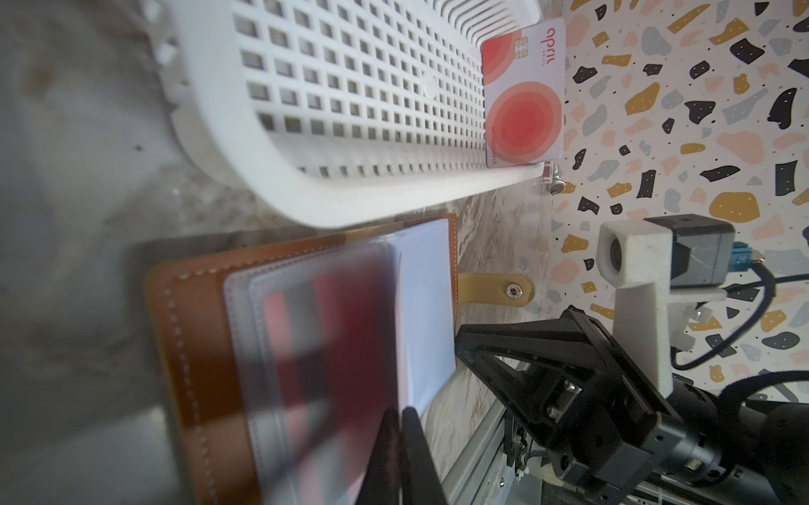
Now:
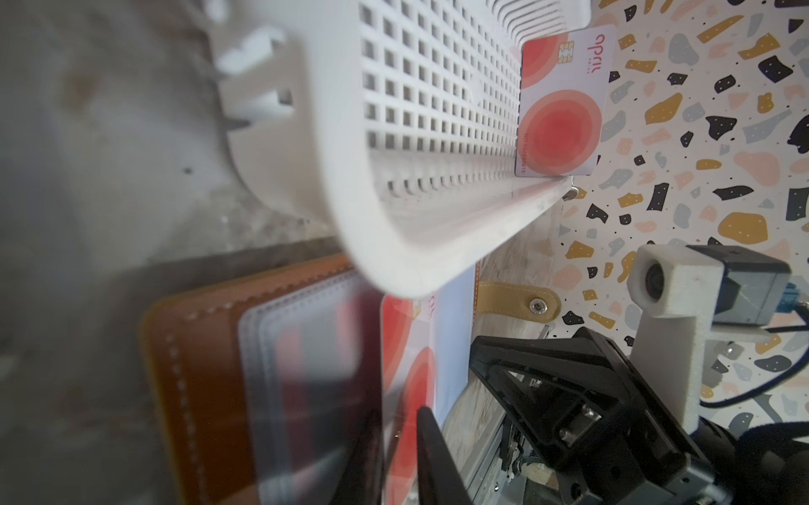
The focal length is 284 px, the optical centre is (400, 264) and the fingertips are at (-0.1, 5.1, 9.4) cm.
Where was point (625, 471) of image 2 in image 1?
[606, 437]
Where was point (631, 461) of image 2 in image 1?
[611, 426]
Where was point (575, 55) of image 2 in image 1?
[530, 49]
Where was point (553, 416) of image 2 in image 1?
[541, 396]
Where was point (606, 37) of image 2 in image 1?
[556, 30]
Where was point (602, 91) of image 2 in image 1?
[561, 81]
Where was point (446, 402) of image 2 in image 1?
[425, 382]
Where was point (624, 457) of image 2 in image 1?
[605, 425]
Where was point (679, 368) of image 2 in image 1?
[649, 334]
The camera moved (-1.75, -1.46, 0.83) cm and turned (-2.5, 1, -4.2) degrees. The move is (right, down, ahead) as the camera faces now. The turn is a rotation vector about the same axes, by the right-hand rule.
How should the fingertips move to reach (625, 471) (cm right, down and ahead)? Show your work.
Match in image 1: (606, 437)
Lens distortion: small
With the camera's turn undone = (606, 437) rotated by (2.5, -1, 4.2) degrees = (581, 432)
Parallax in x = 581 - 625 = -44 px
Pixels from centre = 581 - 400 = 181 px
Depth = (focal length * move right - pixels from centre * move ahead) / parallax = (284 * (-1.75) - 181 * 0.83) / (-44) = (-497 - 150.23) / (-44) = -647.23 / (-44) = 14.7 cm
Right of the camera ~ 11.7 cm
Down from the camera ~ 10.0 cm
Offset = (right, down, depth) - fingertips = (11.7, 10.0, 14.7) - (-0.1, 5.1, 9.4) = (11.8, 4.9, 5.3) cm
If I closed now, would that point be between the fingertips? no
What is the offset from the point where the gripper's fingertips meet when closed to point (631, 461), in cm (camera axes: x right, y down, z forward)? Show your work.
Match in image 1: (611, 426)
Lens distortion: small
With the camera's turn undone = (611, 426) rotated by (2.5, -1, 4.2) degrees = (587, 422)
Parallax in x = 587 - 631 = -44 px
Pixels from centre = 587 - 400 = 187 px
Depth = (focal length * move right - pixels from centre * move ahead) / parallax = (284 * (-1.75) - 187 * 0.83) / (-44) = (-497 - 155.21) / (-44) = -652.21 / (-44) = 14.8 cm
Right of the camera ~ 12.1 cm
Down from the camera ~ 9.5 cm
Offset = (right, down, depth) - fingertips = (12.1, 9.5, 14.8) - (-0.1, 5.1, 9.4) = (12.2, 4.4, 5.4) cm
If I closed now, would that point be between the fingertips? no
